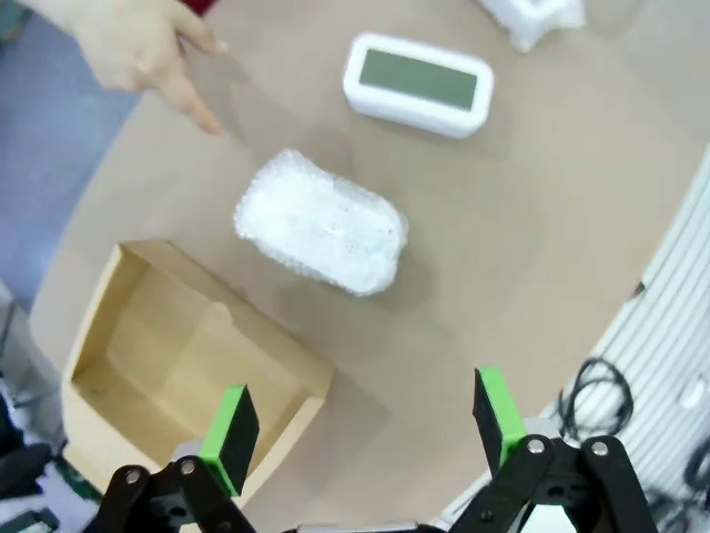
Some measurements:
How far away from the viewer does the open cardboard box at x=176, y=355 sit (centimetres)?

43cm.

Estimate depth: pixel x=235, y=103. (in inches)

16in.

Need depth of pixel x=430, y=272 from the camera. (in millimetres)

408mm.

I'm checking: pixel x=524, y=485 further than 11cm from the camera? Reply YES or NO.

NO.

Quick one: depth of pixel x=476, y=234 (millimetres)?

402mm.

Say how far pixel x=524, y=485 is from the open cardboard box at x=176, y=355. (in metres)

0.43m.

